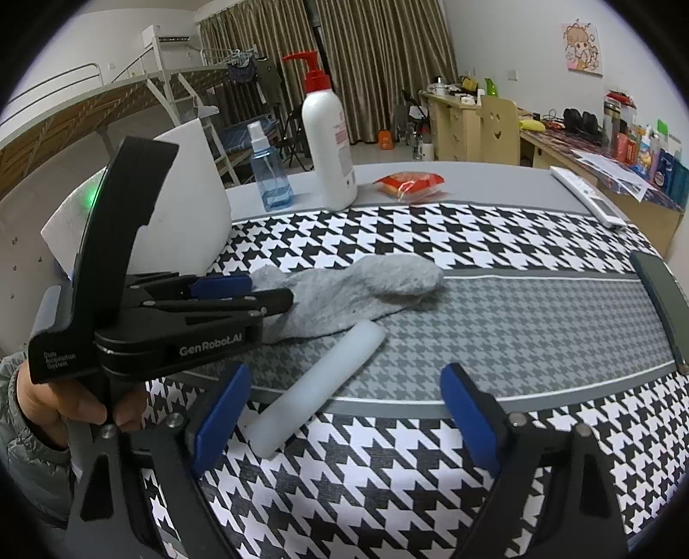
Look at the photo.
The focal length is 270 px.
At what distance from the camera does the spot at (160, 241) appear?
approximately 19.6 cm
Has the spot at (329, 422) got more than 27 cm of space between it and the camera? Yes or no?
no
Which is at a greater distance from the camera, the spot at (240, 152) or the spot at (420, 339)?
the spot at (240, 152)
